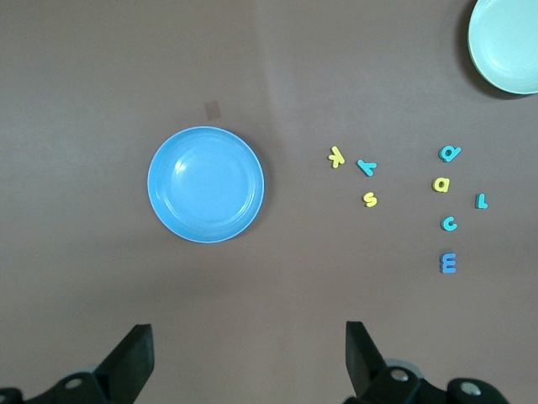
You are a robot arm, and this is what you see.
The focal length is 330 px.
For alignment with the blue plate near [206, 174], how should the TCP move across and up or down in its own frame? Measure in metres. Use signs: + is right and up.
-0.104, 0.080
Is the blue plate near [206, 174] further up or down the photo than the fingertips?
up
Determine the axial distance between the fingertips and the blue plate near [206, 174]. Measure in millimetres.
411
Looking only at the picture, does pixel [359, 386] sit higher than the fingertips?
no
